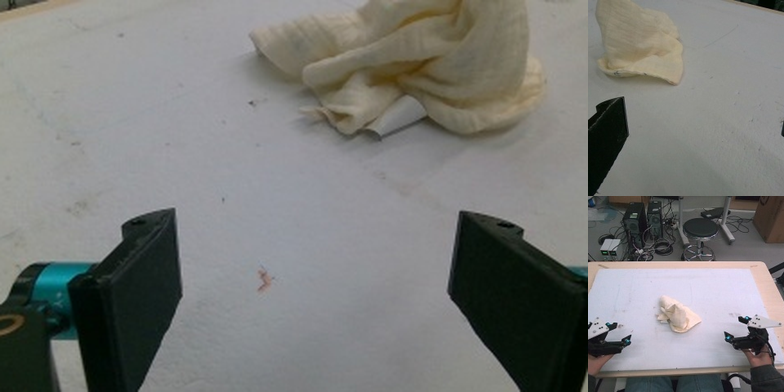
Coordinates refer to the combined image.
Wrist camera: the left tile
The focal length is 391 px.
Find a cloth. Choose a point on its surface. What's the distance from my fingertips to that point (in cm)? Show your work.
Where the fingertips would meet: at (311, 240), depth ~ 11.4 cm
Cloth: at (422, 68), depth ~ 24.6 cm
Forward = object depth - fingertip depth = 24.6 - 11.4 = 13.2 cm
Right of the fingertips ~ 8.2 cm
Down from the fingertips ~ -10.0 cm
Straight-line distance = sqrt(forward**2 + right**2 + down**2) = sqrt(13.2**2 + 8.2**2 + (-10.0)**2) = 18.5 cm
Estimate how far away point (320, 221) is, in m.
0.20
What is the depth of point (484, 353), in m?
0.16
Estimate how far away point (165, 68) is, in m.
0.30
